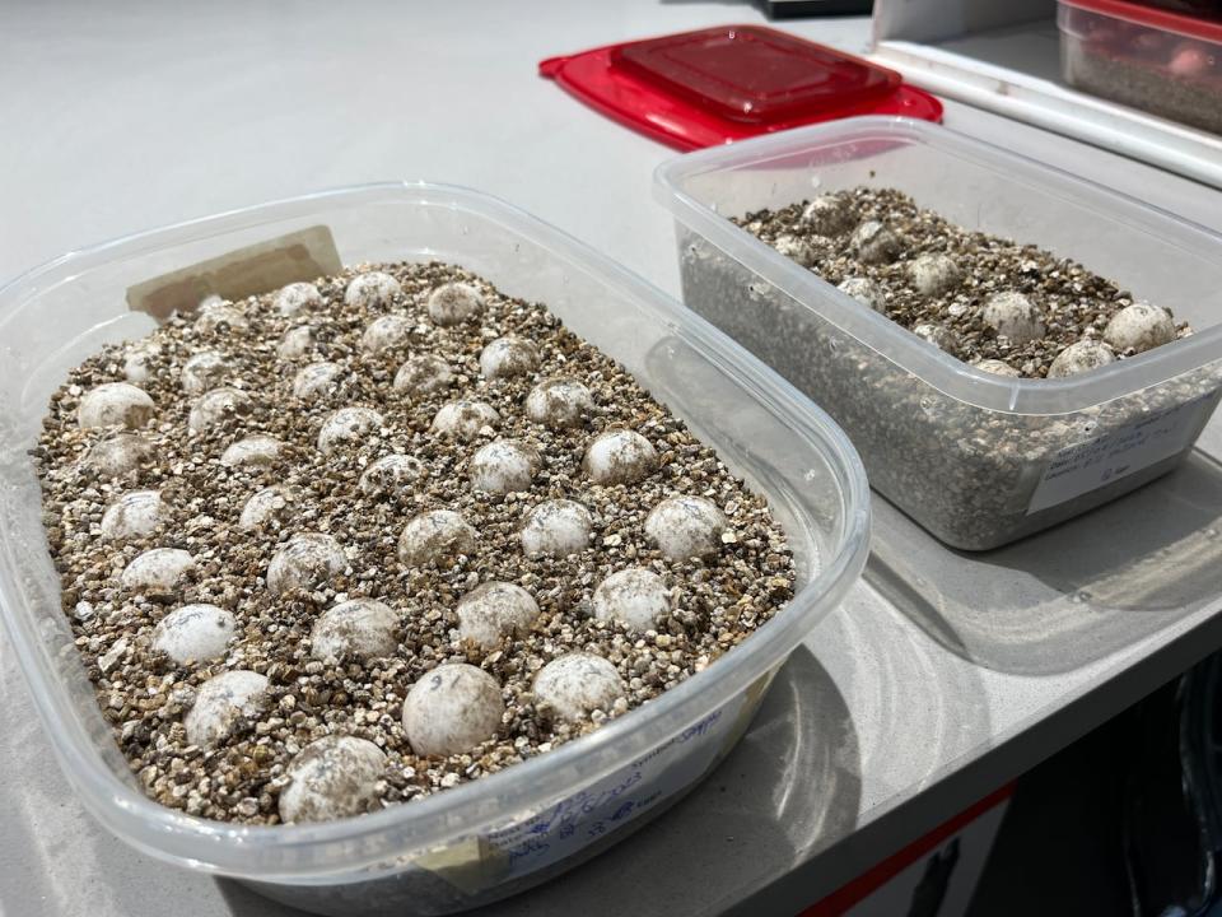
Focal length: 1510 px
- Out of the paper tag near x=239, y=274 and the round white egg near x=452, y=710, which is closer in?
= round white egg
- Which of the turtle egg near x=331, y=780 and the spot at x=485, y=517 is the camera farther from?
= spot at x=485, y=517
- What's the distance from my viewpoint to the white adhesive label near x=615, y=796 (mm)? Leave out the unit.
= 388
